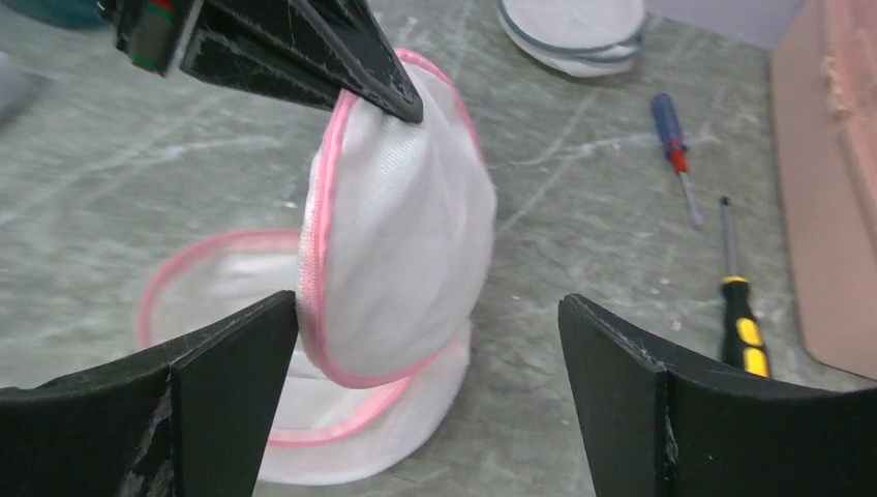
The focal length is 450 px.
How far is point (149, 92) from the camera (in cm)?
42.7
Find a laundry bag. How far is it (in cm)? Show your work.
Pixel: (579, 35)
Edges: (511, 38), (641, 38)
Apparent size = 641 - 511 = 130 px
Actual size ≈ 13.3 cm
Distance from the camera = focal length · actual size / apparent size = 450 · 13.3 / 130 = 46.0 cm
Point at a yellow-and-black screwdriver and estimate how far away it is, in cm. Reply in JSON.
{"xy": [744, 351], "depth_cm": 31.8}
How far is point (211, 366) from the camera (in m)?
0.094
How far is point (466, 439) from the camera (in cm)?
29.6
